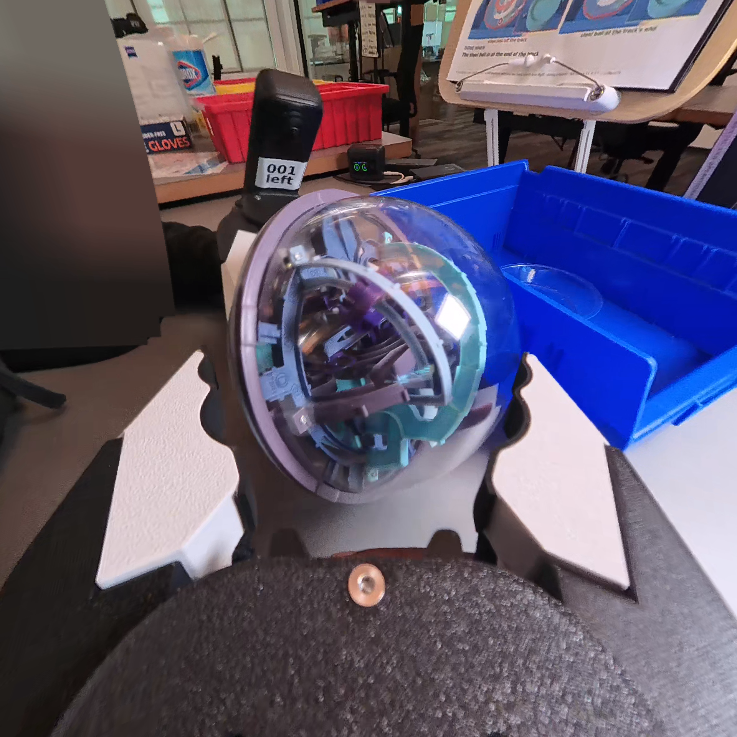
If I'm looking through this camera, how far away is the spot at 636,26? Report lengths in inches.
11.3

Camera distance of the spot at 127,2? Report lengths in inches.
182.3

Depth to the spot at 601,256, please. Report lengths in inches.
12.8

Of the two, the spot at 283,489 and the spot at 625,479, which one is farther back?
spot at 283,489

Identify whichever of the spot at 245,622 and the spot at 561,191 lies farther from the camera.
spot at 561,191

